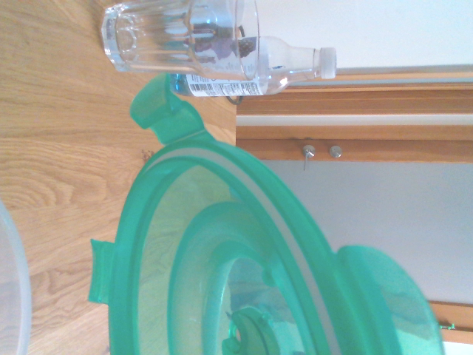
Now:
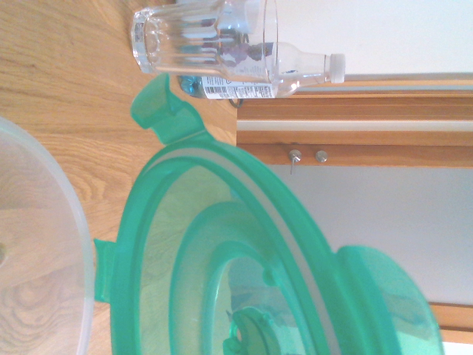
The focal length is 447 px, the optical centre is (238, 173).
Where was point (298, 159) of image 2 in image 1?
[311, 154]
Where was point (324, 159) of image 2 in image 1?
[339, 154]
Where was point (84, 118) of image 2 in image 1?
[45, 120]
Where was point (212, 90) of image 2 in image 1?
[198, 88]
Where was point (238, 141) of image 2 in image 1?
[250, 137]
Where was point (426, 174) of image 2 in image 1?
[445, 169]
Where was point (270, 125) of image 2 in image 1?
[283, 120]
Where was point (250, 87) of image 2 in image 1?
[236, 84]
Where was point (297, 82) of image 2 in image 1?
[285, 78]
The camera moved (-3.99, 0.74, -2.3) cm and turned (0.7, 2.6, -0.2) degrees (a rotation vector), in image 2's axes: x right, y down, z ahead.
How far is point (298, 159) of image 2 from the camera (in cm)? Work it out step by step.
In image 1: (311, 154)
Lens distortion: small
With the camera's turn undone = (311, 154) rotated by (-0.7, -2.6, 0.2) degrees = (290, 160)
Disparity in x = 290 - 298 = -8 px, too small to triangulate
Depth ~ 232.5 cm
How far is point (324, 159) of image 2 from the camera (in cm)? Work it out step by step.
In image 1: (339, 154)
Lens distortion: small
With the camera's turn undone = (339, 154) rotated by (-0.7, -2.6, 0.2) degrees = (318, 160)
Disparity in x = 318 - 324 = -6 px, too small to triangulate
Depth ~ 230.8 cm
